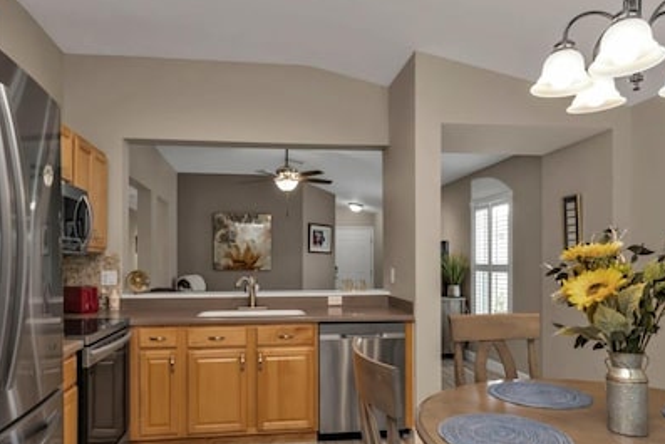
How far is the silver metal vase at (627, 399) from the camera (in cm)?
138.3
